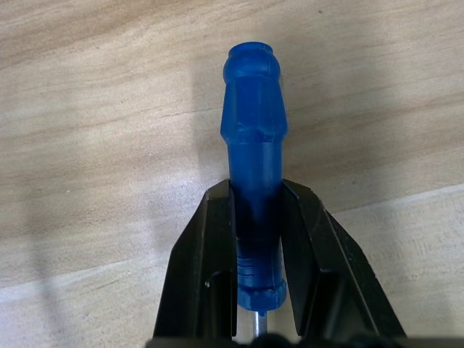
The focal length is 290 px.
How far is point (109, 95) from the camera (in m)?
0.118
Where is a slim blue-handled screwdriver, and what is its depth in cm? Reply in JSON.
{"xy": [254, 145], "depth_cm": 8.6}
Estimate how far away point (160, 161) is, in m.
0.116
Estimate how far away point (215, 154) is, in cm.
11.4
